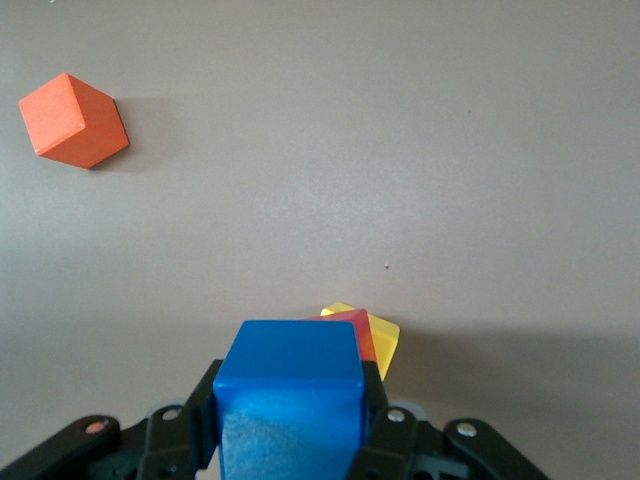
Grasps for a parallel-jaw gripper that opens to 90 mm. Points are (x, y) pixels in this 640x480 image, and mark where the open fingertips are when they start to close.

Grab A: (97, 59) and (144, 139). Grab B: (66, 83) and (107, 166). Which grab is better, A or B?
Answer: B

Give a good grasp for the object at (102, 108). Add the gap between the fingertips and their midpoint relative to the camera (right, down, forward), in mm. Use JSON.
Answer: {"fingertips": [[64, 175], [103, 79]], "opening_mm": 87, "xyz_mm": [-201, -96, 322]}

